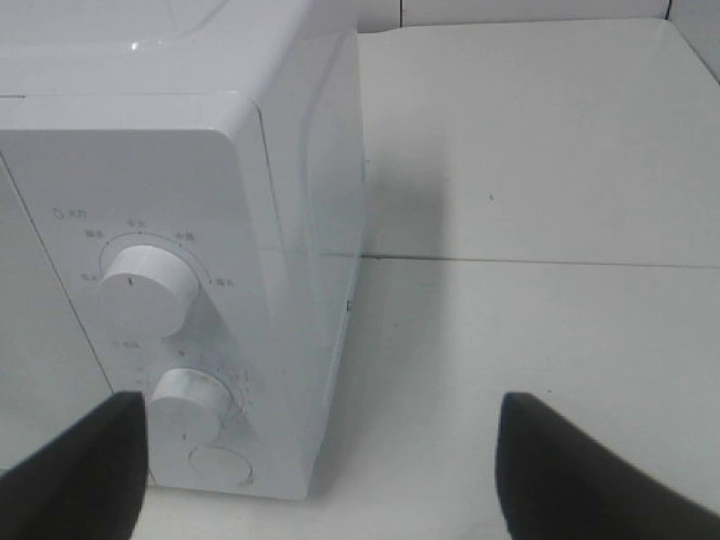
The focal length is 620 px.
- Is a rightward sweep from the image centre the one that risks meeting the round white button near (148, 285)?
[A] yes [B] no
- [B] no
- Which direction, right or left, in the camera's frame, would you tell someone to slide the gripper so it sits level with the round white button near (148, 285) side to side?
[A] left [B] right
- [A] left
